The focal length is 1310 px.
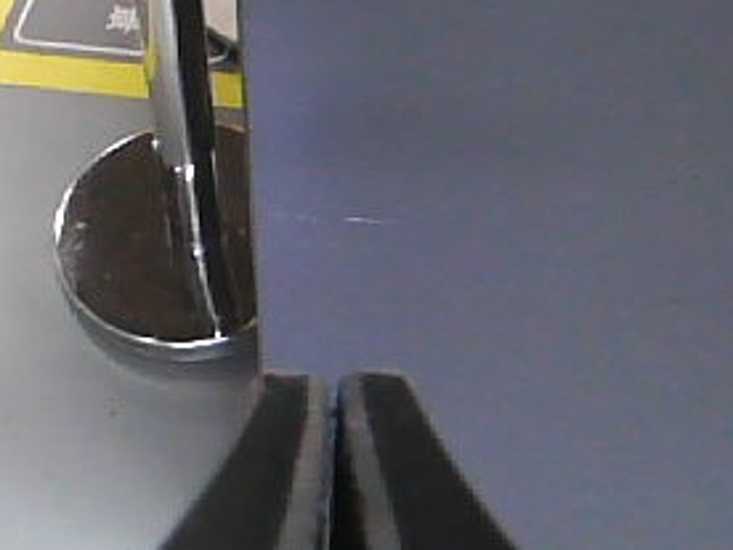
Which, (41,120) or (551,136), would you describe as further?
(41,120)

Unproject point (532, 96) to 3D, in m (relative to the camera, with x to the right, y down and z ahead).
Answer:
(0.079, -0.084, 0.617)

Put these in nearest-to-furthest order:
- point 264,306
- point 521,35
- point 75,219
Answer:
1. point 521,35
2. point 264,306
3. point 75,219

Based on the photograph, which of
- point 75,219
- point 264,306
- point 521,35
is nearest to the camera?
point 521,35

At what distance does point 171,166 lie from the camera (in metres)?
1.279

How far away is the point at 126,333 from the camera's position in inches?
51.25

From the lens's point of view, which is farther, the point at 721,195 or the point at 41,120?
the point at 41,120

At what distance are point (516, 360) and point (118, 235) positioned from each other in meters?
0.680

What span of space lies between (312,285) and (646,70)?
0.826 ft

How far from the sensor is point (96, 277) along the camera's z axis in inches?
52.89

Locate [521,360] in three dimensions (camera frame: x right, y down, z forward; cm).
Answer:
(9.4, 5.0, 79.5)

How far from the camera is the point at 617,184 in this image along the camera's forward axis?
0.659 m

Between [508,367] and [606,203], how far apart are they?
0.164m

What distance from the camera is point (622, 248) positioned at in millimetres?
700

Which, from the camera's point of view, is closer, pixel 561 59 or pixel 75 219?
pixel 561 59

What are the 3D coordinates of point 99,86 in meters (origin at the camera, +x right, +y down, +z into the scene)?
(-0.310, -0.220, 1.528)

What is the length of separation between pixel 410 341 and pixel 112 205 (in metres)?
0.676

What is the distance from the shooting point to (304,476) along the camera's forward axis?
0.099 m

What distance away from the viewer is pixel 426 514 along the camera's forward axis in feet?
0.309

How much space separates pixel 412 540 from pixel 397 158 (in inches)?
22.85

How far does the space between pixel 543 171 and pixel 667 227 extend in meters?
0.075

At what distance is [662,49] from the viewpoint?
0.584m

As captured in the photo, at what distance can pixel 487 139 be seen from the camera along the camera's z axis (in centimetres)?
64.6
